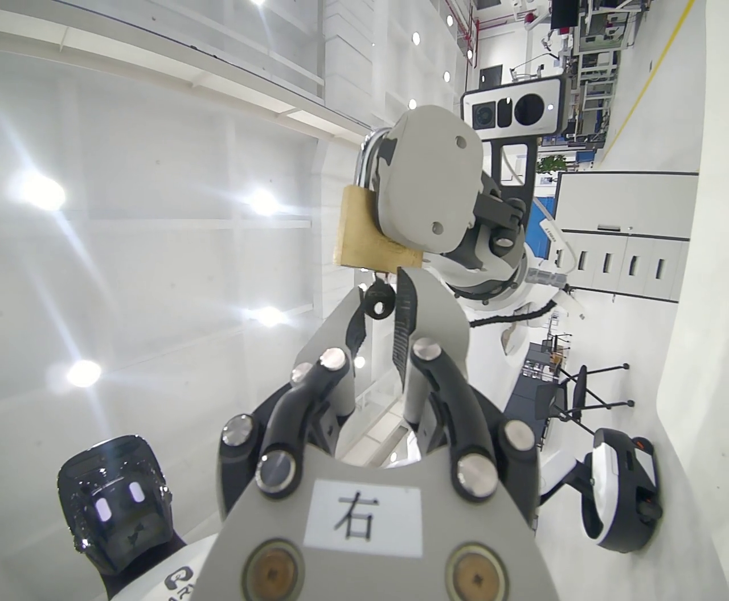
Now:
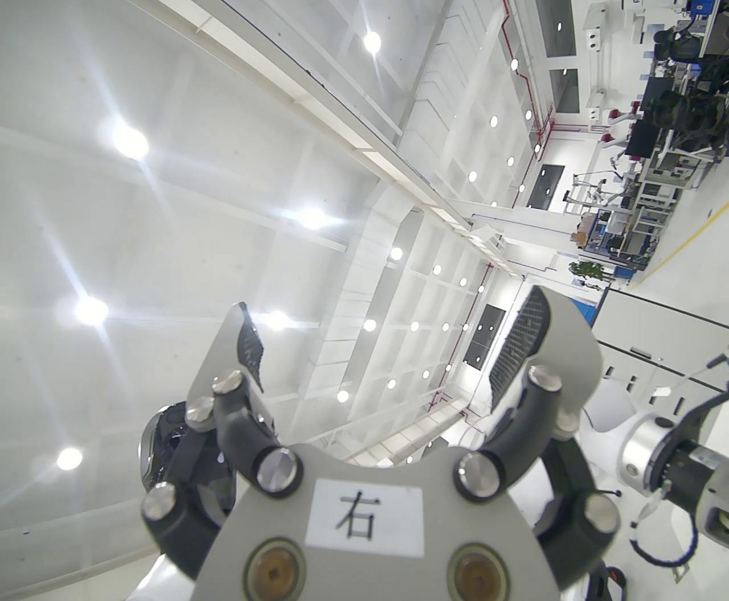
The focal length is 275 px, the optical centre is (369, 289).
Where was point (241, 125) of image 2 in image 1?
[148, 131]
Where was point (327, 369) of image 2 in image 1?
hidden
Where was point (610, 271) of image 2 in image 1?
[572, 158]
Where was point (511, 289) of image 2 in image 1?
hidden
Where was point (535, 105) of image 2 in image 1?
[454, 7]
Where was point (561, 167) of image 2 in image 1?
[499, 67]
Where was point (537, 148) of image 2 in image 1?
[470, 54]
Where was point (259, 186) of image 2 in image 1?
[193, 189]
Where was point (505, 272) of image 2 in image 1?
hidden
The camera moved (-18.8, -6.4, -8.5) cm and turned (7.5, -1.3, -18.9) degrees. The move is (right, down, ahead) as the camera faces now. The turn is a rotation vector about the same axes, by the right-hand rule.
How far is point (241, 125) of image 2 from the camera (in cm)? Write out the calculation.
Match in image 1: (148, 131)
Lens distortion: too large to triangulate
Estimated depth ≈ 299.7 cm
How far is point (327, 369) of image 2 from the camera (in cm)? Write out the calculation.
Match in image 1: hidden, so can't triangulate
Estimated depth ≈ 454.7 cm
